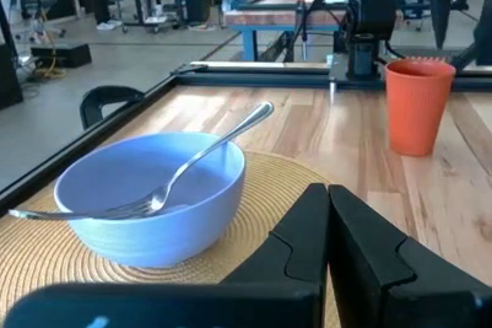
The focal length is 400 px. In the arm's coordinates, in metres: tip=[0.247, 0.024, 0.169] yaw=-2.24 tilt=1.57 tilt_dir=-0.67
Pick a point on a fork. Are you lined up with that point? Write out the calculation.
Fork: at (189, 166)
Going straight down, the gripper lands: below the picture
Gap right in the picture ≈ -0.120 m
Gap up in the picture ≈ 0.267 m
Picture right, in the arm's axes = (cos(yaw), sin(yaw)) = (cos(-2.24), sin(-2.24)) = (-0.620, -0.784)
Picture up, in the arm's axes = (-sin(yaw), cos(yaw)) = (0.784, -0.620)
Move = gap right * picture right + gap up * picture up = -0.120 * (-0.620, -0.784) + 0.267 * (0.784, -0.620) = (0.284, -0.071) m
Goal = tip + move = (0.247, 0.024) + (0.284, -0.071) = (0.531, -0.047) m
Distance to move = sqrt(0.284^2 + (-0.071)^2) = 0.293 m
Lined up (within 0.02 m)? 0.293 >= 0.02, so no
